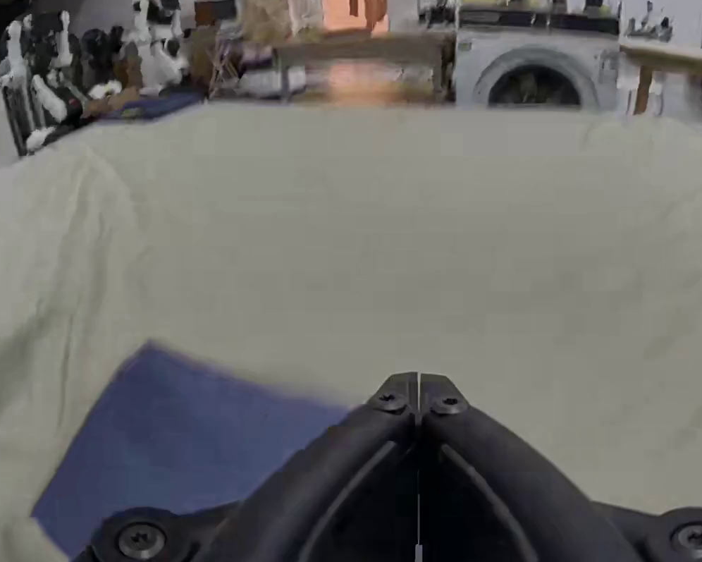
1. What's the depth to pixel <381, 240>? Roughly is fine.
41 cm
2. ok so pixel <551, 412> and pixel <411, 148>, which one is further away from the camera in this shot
pixel <411, 148>
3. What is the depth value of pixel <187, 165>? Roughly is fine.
66 cm
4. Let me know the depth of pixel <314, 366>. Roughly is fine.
29 cm
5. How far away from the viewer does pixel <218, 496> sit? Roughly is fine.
20 cm
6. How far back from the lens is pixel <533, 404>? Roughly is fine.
24 cm
